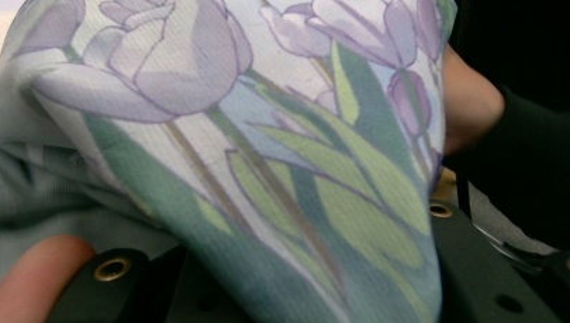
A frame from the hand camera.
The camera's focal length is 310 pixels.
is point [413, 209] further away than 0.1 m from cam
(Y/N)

N

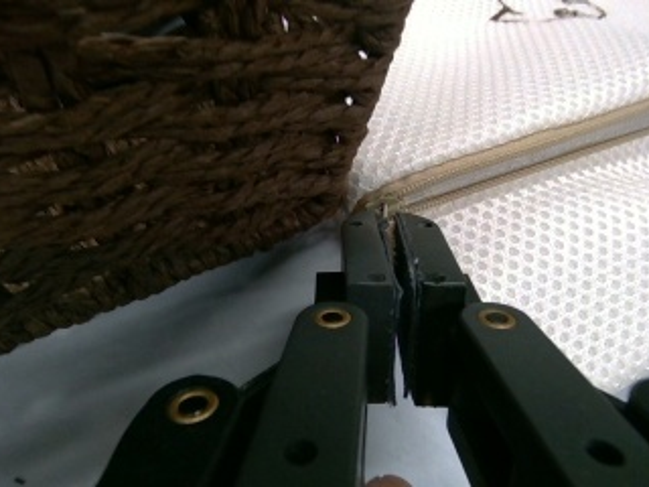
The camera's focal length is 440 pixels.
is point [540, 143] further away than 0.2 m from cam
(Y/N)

N

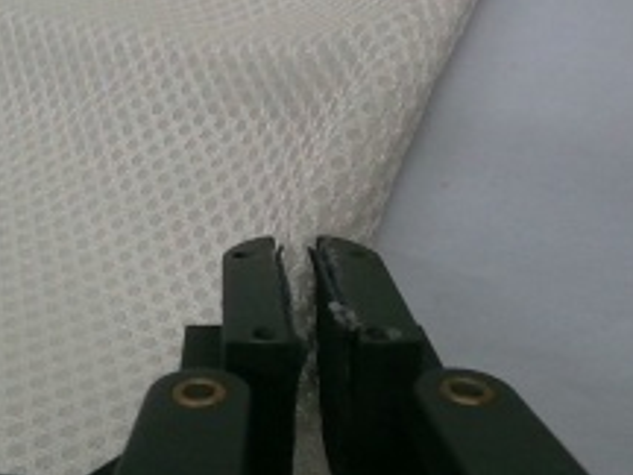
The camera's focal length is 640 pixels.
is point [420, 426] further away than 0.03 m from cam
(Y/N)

Y

